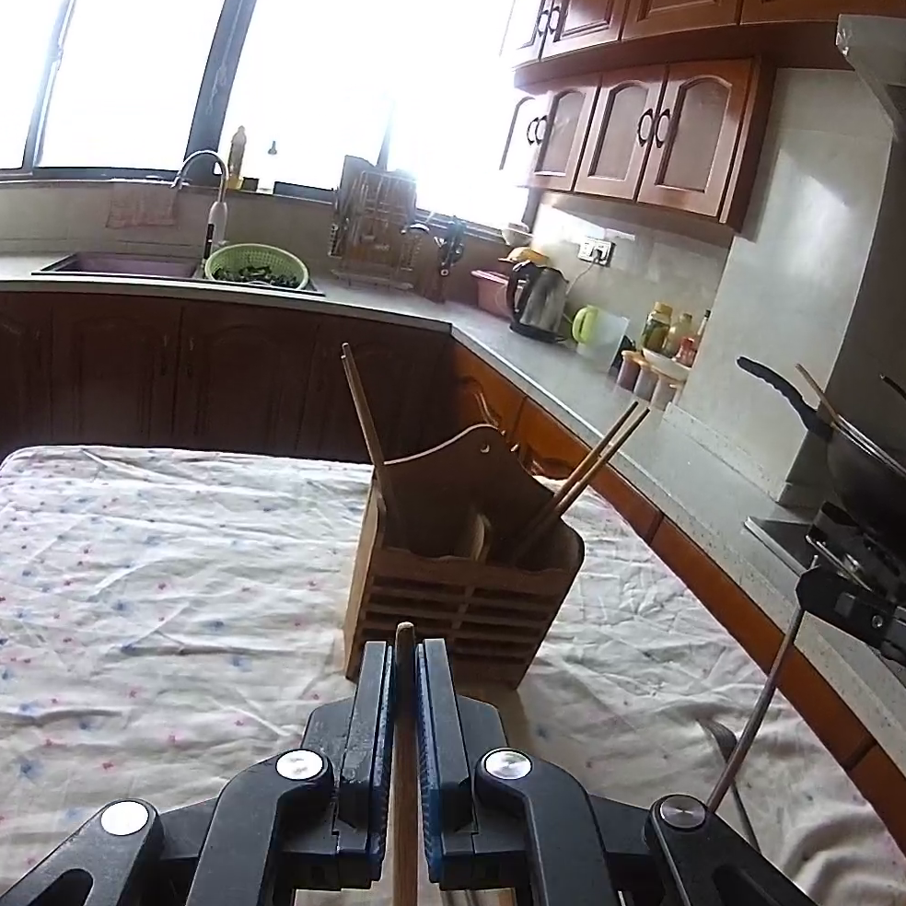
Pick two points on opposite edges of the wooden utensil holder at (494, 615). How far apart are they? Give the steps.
Physical size ≈ 18.8 cm
Edge pixels: (460, 678), (471, 427)
Size in pixels = √((471 - 460)² + (678 - 427)²) = 251 px
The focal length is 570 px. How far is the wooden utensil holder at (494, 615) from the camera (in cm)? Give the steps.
Depth = focal length · physical size / size in pixels = 570 · 18.8 / 251 = 42.7 cm
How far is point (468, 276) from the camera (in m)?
1.87
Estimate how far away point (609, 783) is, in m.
0.36
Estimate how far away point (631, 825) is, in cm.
6.4
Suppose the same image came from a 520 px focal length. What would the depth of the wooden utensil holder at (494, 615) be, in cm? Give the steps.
Depth = focal length · physical size / size in pixels = 520 · 18.8 / 251 = 38.9 cm
